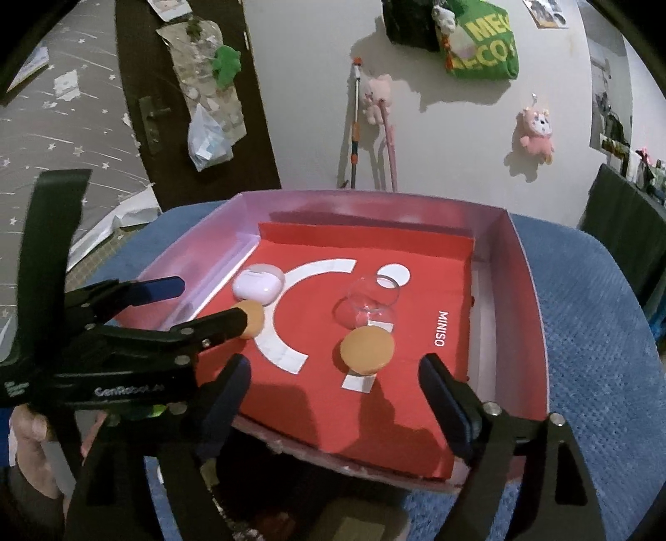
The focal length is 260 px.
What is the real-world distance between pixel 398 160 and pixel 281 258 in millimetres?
1103

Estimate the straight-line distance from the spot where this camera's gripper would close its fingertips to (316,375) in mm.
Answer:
61

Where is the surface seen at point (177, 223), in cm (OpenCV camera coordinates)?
(-33.7, -14.0, 46.5)

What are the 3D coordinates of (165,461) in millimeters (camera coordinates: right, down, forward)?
(-45, 46, 45)

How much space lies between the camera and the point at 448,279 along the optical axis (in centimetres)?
22.6

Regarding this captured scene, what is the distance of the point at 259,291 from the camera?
22.9 cm

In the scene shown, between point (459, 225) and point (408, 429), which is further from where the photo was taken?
point (459, 225)

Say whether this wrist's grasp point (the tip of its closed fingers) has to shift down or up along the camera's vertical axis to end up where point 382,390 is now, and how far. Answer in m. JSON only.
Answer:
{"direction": "down", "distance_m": 0.034}

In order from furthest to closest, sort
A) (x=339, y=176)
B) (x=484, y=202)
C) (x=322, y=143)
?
(x=339, y=176)
(x=322, y=143)
(x=484, y=202)

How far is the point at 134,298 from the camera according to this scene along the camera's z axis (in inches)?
6.16

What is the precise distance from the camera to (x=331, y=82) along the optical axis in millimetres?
971

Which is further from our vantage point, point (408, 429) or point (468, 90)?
point (468, 90)

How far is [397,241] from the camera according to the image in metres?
0.260

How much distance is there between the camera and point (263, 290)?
9.05 inches

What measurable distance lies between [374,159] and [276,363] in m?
1.281

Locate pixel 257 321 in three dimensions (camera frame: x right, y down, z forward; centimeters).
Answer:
(-6.5, 2.8, 21.0)

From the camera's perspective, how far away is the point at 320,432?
5.78 inches

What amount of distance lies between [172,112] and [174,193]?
1.208 feet

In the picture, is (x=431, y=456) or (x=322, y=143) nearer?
(x=431, y=456)

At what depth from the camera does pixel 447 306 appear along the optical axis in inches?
8.09

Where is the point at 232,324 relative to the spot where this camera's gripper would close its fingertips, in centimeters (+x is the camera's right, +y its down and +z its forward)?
(-6.3, -1.4, 1.8)

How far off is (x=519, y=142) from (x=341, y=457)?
1336 millimetres

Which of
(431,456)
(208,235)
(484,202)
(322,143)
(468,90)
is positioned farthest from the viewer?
(322,143)

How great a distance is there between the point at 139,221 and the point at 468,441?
1.019m

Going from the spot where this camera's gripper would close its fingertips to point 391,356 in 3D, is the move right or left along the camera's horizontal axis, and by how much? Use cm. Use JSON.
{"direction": "right", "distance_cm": 3.7}

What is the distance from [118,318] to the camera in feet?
0.577

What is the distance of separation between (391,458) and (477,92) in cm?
129.4
